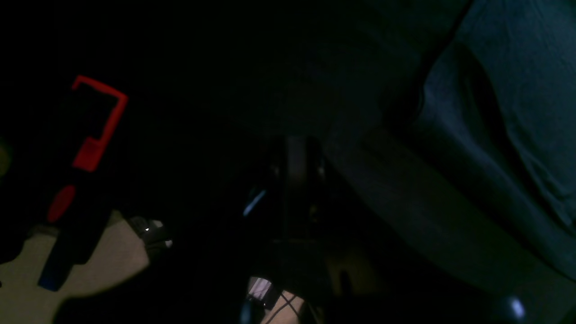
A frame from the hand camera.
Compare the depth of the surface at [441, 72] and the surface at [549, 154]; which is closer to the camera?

The surface at [441, 72], I think.

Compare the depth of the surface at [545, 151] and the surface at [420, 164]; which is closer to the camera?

The surface at [420, 164], I think.

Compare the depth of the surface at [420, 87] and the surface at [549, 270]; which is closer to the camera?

The surface at [420, 87], I think.

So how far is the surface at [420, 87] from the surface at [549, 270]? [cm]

They're about 29.0 centimetres apart.

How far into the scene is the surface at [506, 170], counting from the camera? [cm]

The depth is 26.5 centimetres.

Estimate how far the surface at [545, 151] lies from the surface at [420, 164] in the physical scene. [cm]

About 17.9 centimetres, straight-line.

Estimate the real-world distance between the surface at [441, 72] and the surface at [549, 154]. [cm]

The distance is about 18.3 centimetres.

